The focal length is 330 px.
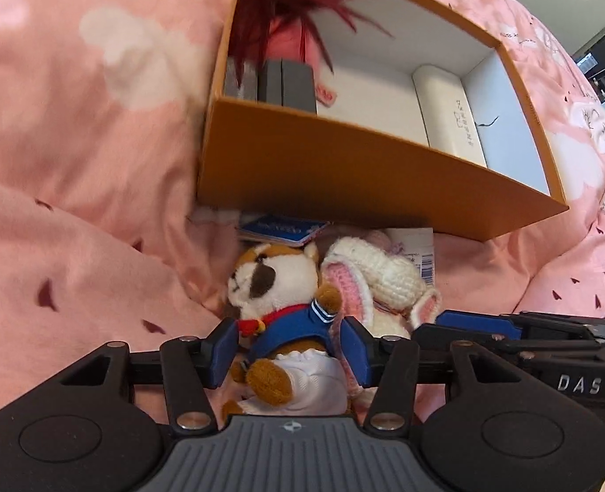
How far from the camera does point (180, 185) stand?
20.2 centimetres

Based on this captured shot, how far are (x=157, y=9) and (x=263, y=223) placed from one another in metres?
0.219

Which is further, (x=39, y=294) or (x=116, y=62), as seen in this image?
(x=116, y=62)

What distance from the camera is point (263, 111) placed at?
136 mm

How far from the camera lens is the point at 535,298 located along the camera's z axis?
0.943 feet

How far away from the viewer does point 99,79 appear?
155 mm

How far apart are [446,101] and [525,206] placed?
0.173 m

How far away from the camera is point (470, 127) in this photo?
0.333 m

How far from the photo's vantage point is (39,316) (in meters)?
0.091

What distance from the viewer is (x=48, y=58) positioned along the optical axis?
0.118 metres

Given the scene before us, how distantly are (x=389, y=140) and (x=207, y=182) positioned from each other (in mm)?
112

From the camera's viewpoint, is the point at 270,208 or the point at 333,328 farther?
the point at 270,208

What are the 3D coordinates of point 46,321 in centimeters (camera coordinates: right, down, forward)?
(-9.4, 2.8, 9.2)

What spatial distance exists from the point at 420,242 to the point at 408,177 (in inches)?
3.27

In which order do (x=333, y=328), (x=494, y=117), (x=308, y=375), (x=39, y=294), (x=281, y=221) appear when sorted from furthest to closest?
(x=494, y=117), (x=281, y=221), (x=333, y=328), (x=308, y=375), (x=39, y=294)

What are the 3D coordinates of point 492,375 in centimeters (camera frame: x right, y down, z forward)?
(5.4, 3.6, 7.6)

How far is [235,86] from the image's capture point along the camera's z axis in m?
0.203
